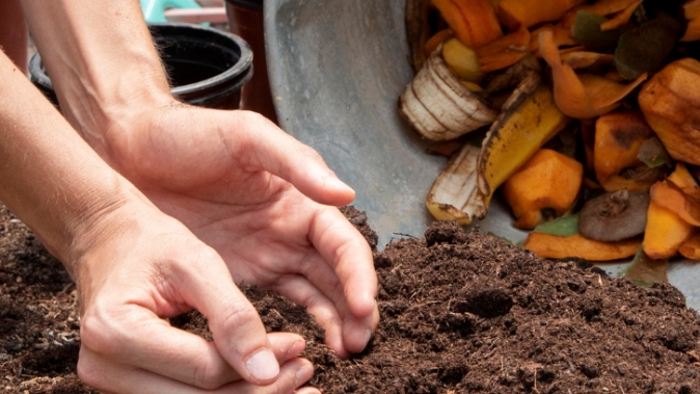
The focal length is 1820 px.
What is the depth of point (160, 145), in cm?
96.6
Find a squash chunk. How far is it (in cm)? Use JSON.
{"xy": [580, 247], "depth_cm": 111.8}
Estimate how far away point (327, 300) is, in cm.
96.9
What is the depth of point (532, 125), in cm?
115.9
